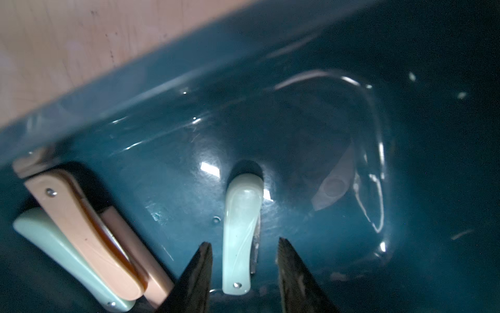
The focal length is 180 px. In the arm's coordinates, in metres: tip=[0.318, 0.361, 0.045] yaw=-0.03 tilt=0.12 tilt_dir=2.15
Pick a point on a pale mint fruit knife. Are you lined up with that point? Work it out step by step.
Pale mint fruit knife: pixel (241, 232)
Going straight down, the gripper lands at: (248, 234)
Error right in the picture: about -0.005 m
Error up in the picture: about 0.001 m
Picture right, in the arm's axes = (cos(yaw), sin(yaw)) = (cos(-0.03), sin(-0.03)) = (1.000, -0.030)
Picture up, in the arm's axes = (-sin(yaw), cos(yaw)) = (0.030, 1.000)
Move = error right * picture right + error up * picture up = -0.005 * (1.000, -0.030) + 0.001 * (0.030, 1.000) = (-0.005, 0.001) m
Target = tip + move = (0.318, 0.361) + (-0.005, 0.001) = (0.313, 0.362) m
Distance to move = sqrt((-0.005)^2 + 0.001^2) = 0.005 m
Lined up (within 0.02 m)? 0.005 < 0.02, so yes
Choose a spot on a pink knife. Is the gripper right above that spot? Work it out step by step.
Pink knife: pixel (89, 238)
Going straight down, the gripper lands at: (248, 234)
Error right in the picture: about -0.097 m
Error up in the picture: about -0.002 m
Picture right, in the arm's axes = (cos(yaw), sin(yaw)) = (cos(-0.03), sin(-0.03)) = (1.000, -0.030)
Picture up, in the arm's axes = (-sin(yaw), cos(yaw)) = (0.030, 1.000)
Move = error right * picture right + error up * picture up = -0.097 * (1.000, -0.030) + (-0.002) * (0.030, 1.000) = (-0.097, 0.001) m
Target = tip + move = (0.318, 0.361) + (-0.097, 0.001) = (0.221, 0.362) m
Distance to move = sqrt((-0.097)^2 + 0.001^2) = 0.097 m
Lined up (within 0.02 m)? 0.097 >= 0.02, so no
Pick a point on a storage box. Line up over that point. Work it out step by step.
Storage box: pixel (189, 89)
Going straight down, the gripper lands at: (248, 234)
Error right in the picture: about -0.032 m
Error up in the picture: about 0.078 m
Picture right, in the arm's axes = (cos(yaw), sin(yaw)) = (cos(-0.03), sin(-0.03)) = (1.000, -0.030)
Picture up, in the arm's axes = (-sin(yaw), cos(yaw)) = (0.030, 1.000)
Move = error right * picture right + error up * picture up = -0.032 * (1.000, -0.030) + 0.078 * (0.030, 1.000) = (-0.030, 0.079) m
Target = tip + move = (0.318, 0.361) + (-0.030, 0.079) = (0.288, 0.440) m
Distance to move = sqrt((-0.030)^2 + 0.079^2) = 0.085 m
Lined up already (within 0.02 m)? 0.085 >= 0.02, so no
